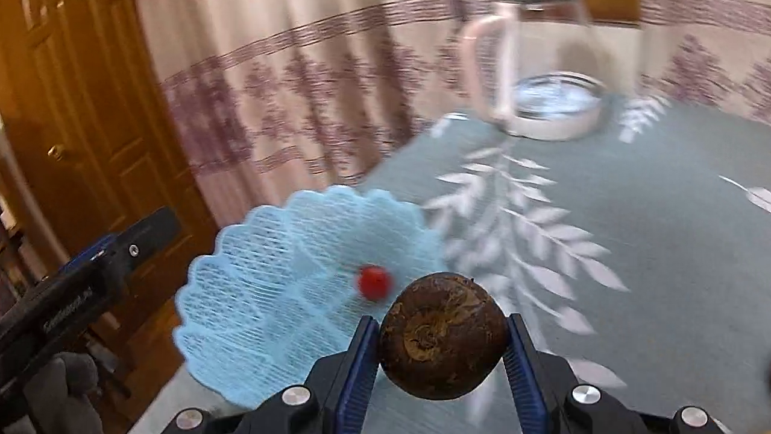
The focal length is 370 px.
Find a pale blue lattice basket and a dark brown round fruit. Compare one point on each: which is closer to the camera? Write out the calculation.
Pale blue lattice basket: pixel (268, 304), depth ≈ 30.1 cm
Dark brown round fruit: pixel (442, 331), depth ≈ 10.8 cm
Compare the depths: 10.8 < 30.1
Answer: dark brown round fruit
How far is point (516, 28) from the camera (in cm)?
37.3
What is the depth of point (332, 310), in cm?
29.0
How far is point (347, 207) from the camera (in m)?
0.33
